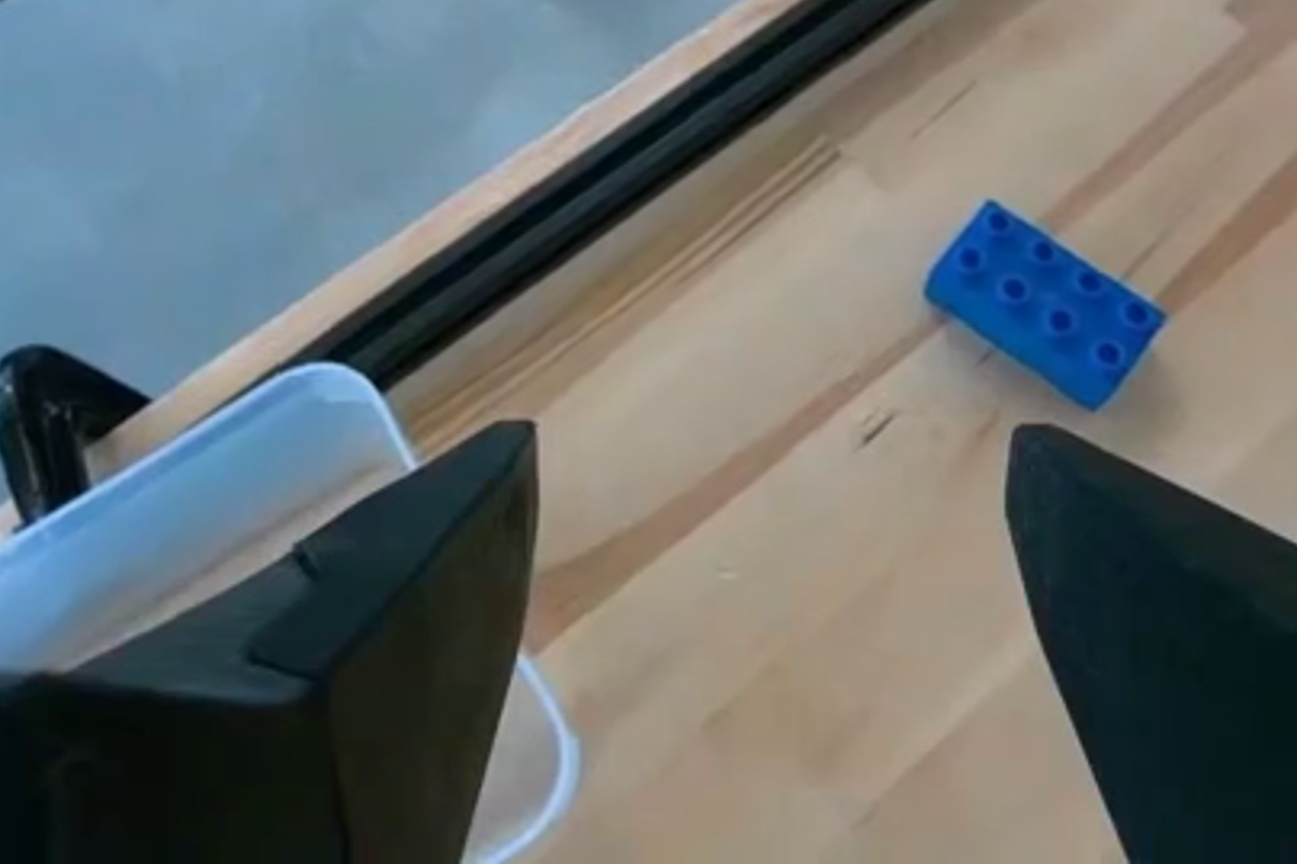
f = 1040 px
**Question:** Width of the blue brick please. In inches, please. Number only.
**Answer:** 1.5

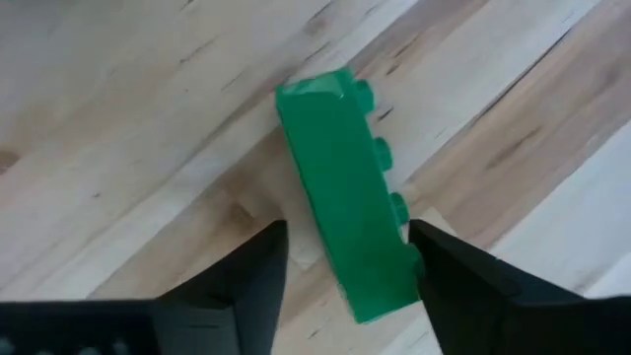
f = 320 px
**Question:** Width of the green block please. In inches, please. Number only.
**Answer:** 0.8

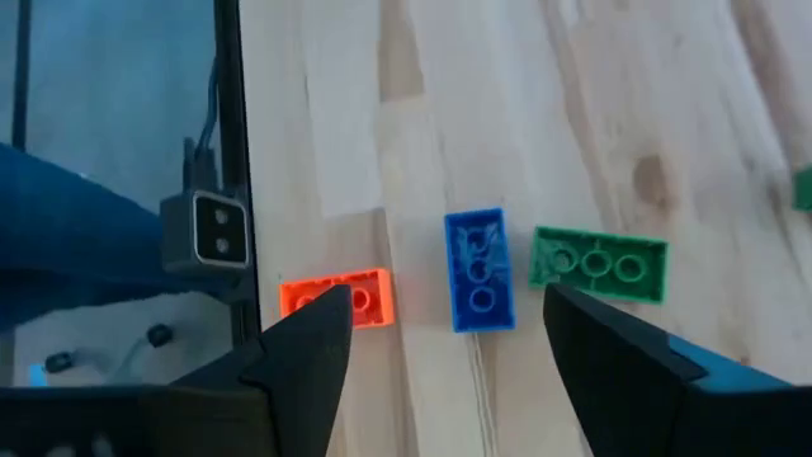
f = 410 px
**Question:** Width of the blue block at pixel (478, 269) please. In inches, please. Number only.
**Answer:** 1.3

